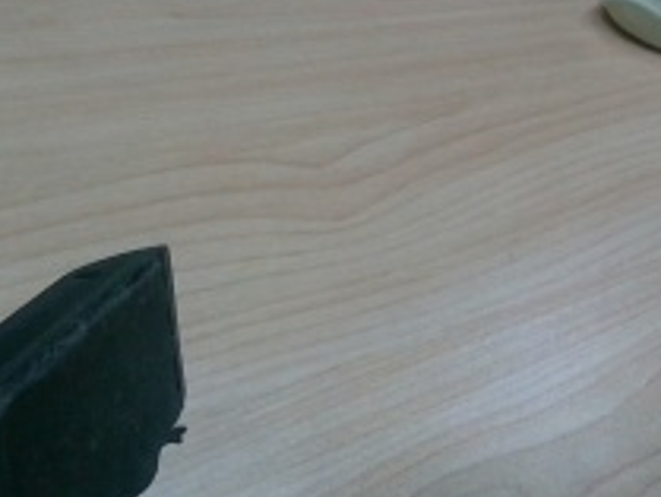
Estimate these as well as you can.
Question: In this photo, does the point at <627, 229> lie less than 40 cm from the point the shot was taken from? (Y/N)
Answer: Y

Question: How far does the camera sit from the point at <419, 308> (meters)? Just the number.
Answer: 0.177

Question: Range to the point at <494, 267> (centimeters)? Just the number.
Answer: 18.8

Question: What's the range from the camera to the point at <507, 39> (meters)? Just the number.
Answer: 0.288

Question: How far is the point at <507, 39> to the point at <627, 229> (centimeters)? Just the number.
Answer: 12.2

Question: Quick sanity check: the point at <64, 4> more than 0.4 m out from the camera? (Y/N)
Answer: N

